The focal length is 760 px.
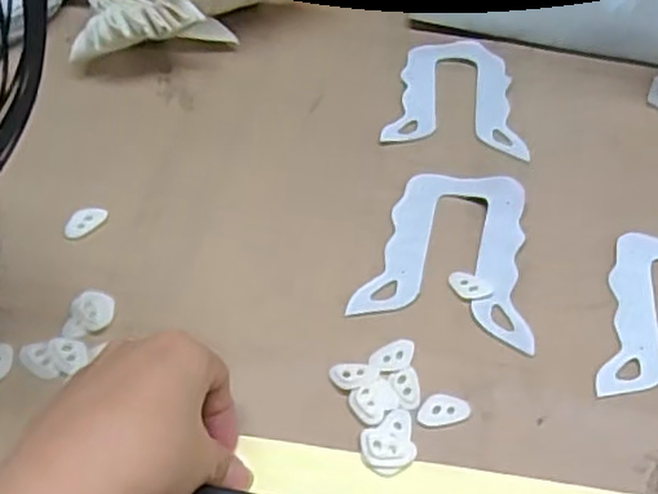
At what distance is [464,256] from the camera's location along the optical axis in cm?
44.6

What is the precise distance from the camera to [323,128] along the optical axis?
1.713 feet

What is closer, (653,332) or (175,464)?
(175,464)

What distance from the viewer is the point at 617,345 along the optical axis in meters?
0.41

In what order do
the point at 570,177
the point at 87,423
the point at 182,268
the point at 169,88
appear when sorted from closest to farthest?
the point at 87,423 → the point at 182,268 → the point at 570,177 → the point at 169,88

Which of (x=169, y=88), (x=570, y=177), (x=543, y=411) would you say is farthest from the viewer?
(x=169, y=88)

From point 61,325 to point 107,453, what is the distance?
0.17 metres

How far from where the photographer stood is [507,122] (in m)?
0.53

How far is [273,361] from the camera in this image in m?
0.40

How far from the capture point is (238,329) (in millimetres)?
415

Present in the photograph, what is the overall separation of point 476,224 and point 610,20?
280 millimetres

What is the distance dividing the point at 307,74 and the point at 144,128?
0.13m

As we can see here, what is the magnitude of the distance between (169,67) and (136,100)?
46mm

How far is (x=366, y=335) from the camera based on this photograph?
0.41 metres

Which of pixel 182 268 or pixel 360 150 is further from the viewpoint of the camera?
pixel 360 150

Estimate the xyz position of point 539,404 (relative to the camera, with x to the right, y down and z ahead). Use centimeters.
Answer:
(10.6, 7.9, 38.1)

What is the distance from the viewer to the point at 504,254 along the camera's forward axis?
1.467 ft

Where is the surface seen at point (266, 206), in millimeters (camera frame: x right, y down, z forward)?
(-38, -25, 472)

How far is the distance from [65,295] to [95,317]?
0.092ft

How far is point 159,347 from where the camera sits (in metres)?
0.31

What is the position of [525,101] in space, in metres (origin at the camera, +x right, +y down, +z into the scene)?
(0.143, -0.106, 0.550)

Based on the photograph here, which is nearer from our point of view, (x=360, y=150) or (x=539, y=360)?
(x=539, y=360)

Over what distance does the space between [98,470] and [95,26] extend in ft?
1.17
